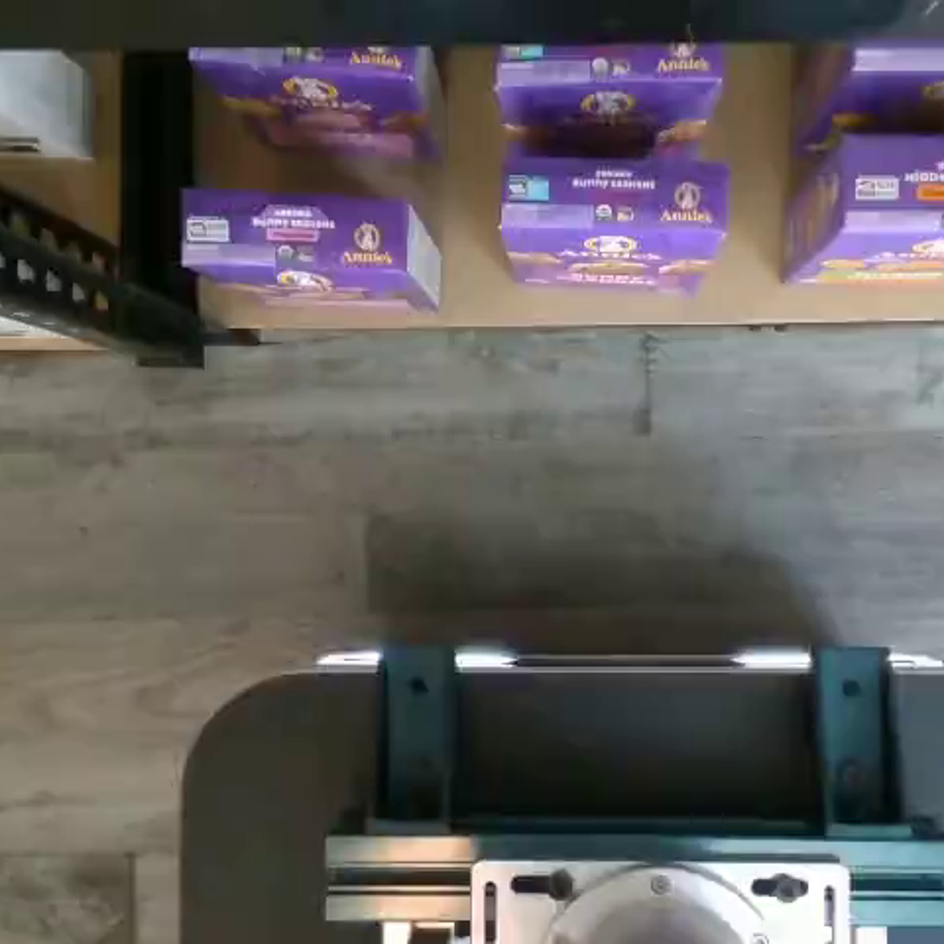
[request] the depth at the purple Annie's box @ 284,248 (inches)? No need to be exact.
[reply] 29in
